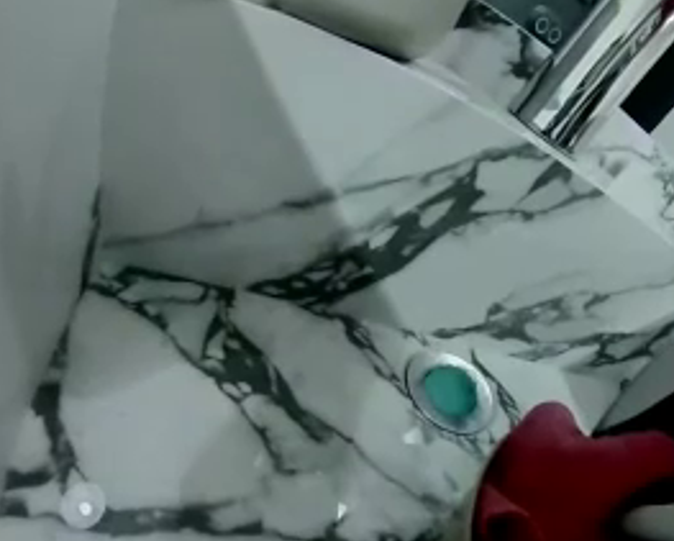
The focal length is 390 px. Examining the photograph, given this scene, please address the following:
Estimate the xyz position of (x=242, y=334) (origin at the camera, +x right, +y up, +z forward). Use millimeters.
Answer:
(-47, -30, 197)

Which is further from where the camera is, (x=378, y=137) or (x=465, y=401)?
(x=465, y=401)

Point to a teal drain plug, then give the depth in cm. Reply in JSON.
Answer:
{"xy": [452, 396], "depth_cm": 20.8}

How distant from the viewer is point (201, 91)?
0.158 m

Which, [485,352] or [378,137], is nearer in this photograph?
[378,137]

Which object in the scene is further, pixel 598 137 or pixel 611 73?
pixel 598 137

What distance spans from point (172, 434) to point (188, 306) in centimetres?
7.0

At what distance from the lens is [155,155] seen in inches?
6.84

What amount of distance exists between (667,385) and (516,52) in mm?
202

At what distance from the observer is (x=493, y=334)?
0.240 metres

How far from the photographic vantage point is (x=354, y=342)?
21.6 centimetres

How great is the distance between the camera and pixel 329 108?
16.1cm

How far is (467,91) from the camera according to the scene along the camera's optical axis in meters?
0.183

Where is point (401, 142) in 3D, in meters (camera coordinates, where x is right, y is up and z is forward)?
(0.025, 0.055, 0.167)

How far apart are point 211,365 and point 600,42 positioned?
0.790 feet

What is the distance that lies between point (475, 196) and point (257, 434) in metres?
0.145

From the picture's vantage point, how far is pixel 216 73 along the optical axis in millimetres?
153

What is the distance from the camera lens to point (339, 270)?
0.211 metres
